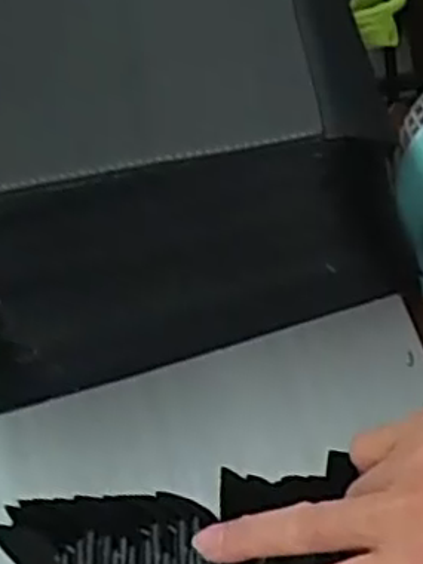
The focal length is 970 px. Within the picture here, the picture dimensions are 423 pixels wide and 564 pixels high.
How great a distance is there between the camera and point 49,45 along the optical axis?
545 millimetres

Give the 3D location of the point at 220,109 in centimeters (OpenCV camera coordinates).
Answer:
(0.5, -8.7, 50.7)

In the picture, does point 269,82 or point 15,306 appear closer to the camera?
point 269,82

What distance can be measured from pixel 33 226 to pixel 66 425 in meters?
0.15

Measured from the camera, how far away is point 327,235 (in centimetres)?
58.1

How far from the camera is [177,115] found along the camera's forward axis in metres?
0.51

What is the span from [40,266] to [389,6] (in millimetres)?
418

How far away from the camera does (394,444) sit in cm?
36.3

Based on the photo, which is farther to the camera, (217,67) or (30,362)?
(30,362)

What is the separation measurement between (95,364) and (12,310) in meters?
0.06

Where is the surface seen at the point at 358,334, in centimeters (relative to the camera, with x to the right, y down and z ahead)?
(9.4, 3.4, 61.6)

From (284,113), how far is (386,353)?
7.16 inches

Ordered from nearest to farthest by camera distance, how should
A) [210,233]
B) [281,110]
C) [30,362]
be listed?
[281,110] < [210,233] < [30,362]

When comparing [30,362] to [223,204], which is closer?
[223,204]

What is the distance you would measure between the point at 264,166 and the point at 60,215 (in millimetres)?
110

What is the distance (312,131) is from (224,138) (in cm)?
4.4

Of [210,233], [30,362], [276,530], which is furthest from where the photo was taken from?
[30,362]

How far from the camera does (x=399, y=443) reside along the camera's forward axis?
14.10 inches

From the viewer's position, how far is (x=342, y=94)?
1.711ft

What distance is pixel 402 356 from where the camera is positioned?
0.60 metres

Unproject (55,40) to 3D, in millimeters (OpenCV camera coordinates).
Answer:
(-82, -127, 546)

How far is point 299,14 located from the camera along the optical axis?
21.72 inches

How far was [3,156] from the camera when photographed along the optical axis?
0.52 m
